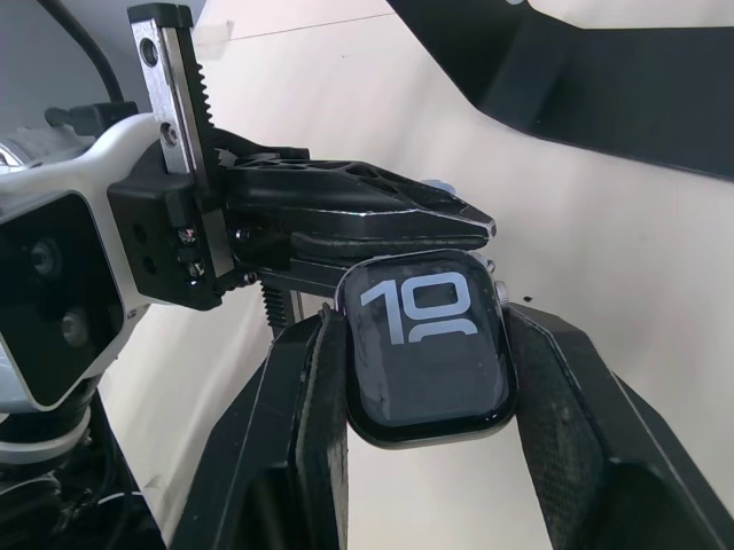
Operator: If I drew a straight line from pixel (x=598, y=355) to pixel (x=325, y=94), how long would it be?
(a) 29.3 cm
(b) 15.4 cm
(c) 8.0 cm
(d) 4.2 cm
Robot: (a)
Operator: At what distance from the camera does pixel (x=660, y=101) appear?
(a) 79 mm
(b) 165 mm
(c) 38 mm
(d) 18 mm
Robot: (b)
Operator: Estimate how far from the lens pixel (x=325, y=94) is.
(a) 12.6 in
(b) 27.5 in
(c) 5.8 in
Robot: (a)
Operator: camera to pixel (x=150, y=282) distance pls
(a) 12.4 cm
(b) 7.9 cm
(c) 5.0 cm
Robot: (a)
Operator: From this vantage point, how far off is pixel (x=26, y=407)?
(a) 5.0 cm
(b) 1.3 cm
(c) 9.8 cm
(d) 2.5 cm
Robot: (c)
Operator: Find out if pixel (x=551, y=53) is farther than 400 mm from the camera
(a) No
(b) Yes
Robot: (a)
